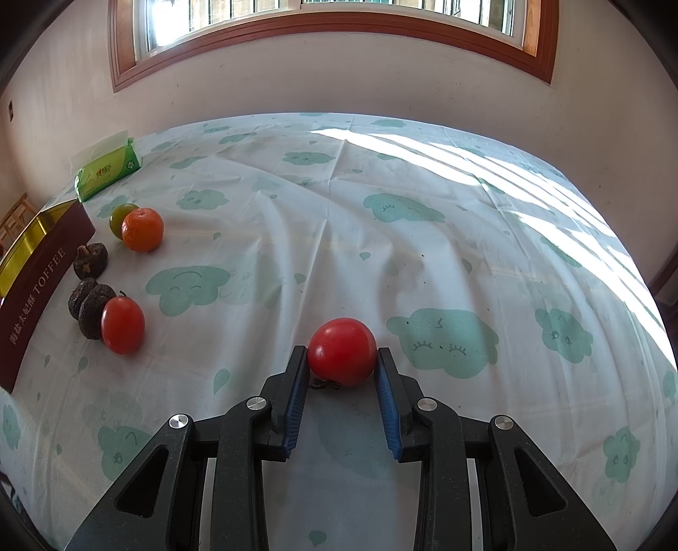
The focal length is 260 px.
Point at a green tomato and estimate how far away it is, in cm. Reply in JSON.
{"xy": [121, 211], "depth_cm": 17.2}
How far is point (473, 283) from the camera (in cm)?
16.3
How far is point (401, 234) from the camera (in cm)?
19.1
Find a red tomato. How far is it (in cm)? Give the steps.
Location: (342, 349)
Edge pixels: (310, 341), (375, 360)
Span in the image = √((375 − 310)² + (360 − 341)²) = 68 px
Physical span ≈ 3.0 cm
Distance = focal length × physical span ÷ span in the image = 260 × 3.0 ÷ 68 = 11.5 cm
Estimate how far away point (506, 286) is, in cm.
16.3
